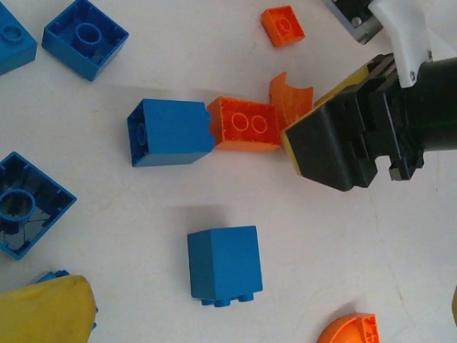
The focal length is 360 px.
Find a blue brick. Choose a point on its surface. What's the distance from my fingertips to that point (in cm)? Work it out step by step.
Where the fingertips would meet: pixel (272, 293), depth ≈ 9.4 cm
Blue brick: pixel (225, 265), depth ≈ 20.1 cm
Forward = object depth - fingertip depth = 20.1 - 9.4 = 10.7 cm
Right of the fingertips ≈ -2.5 cm
Down from the fingertips ≈ 2.5 cm
Total distance = √(forward² + right² + down²) = √(10.7² + (-2.5)² + 2.5²) = 11.3 cm
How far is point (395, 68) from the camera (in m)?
0.23
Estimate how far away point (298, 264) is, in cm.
27.0
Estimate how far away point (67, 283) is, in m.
0.09
